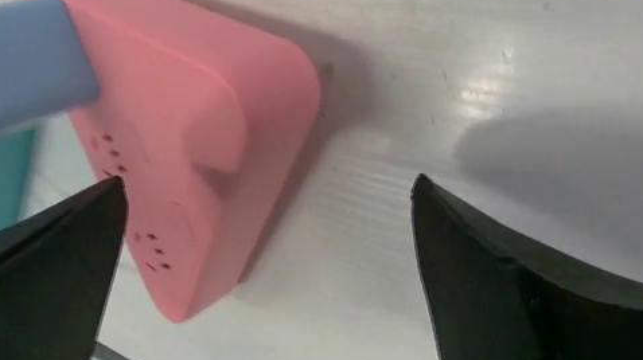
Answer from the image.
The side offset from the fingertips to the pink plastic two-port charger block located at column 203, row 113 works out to 1.8 cm to the left.
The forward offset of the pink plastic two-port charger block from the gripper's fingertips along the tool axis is 2.0 cm.
